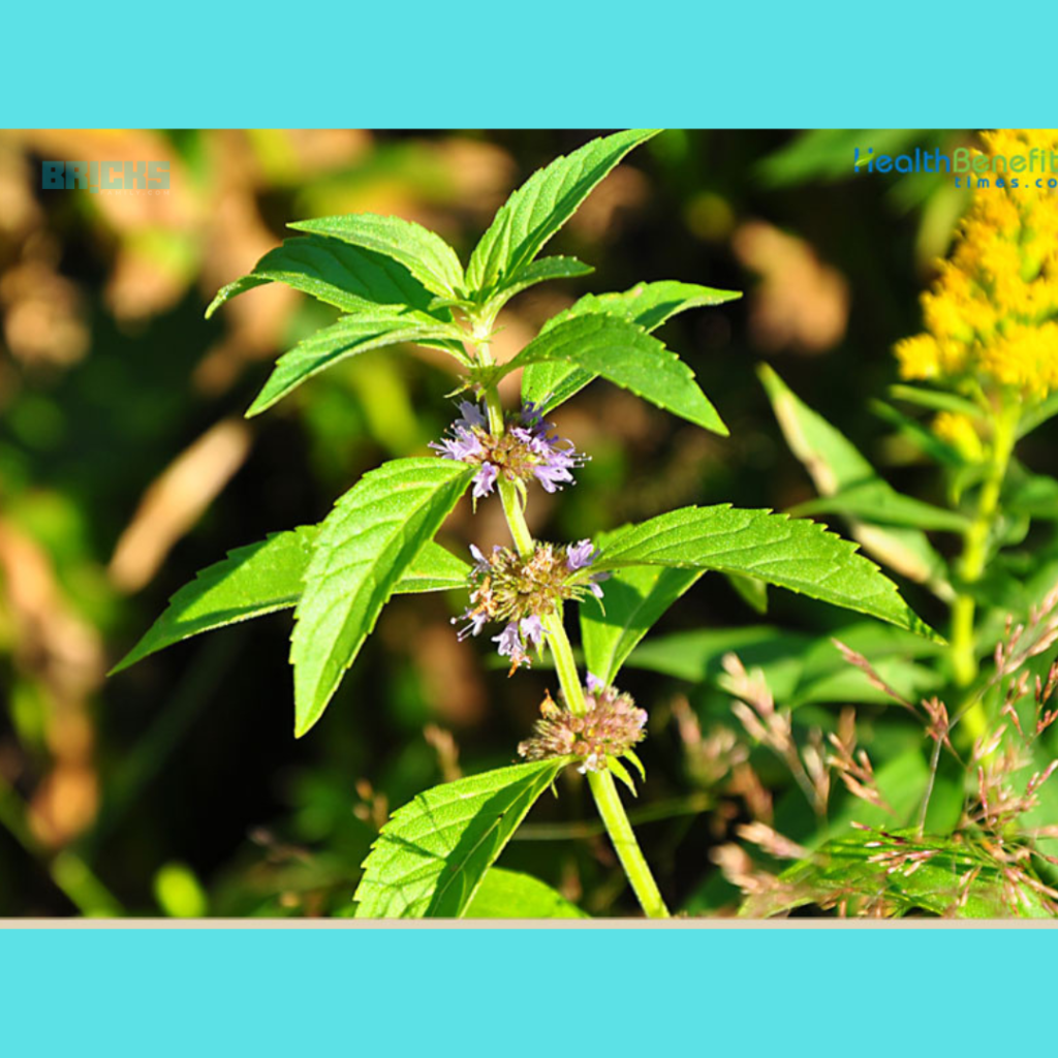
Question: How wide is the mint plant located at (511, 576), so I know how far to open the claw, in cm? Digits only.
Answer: 7.9

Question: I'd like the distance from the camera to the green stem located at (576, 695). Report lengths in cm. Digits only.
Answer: 19.3

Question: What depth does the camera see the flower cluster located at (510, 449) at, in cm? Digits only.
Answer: 18.3

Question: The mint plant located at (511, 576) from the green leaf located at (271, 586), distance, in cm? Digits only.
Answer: 2.7

